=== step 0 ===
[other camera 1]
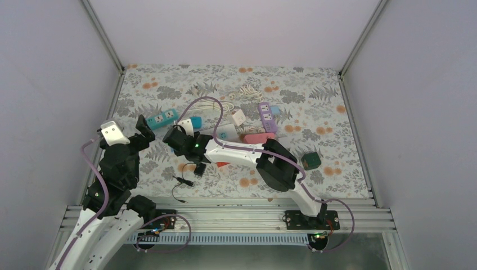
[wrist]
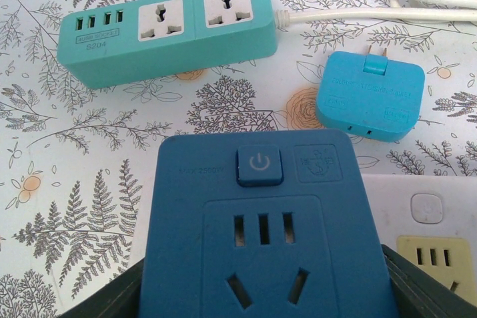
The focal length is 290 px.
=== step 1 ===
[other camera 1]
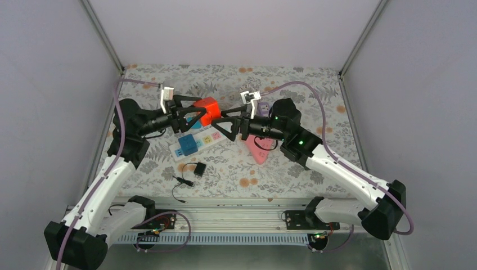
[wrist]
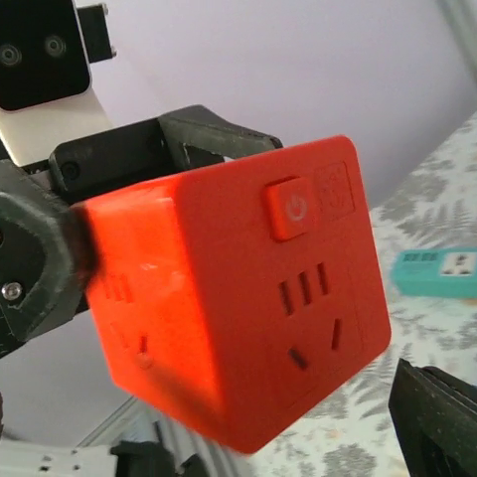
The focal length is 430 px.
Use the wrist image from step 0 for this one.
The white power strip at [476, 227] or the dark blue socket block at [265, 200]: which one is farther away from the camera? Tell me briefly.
The white power strip lies farther out.

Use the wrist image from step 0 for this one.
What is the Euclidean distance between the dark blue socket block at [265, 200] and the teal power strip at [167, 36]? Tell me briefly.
Just about 17.0 cm.

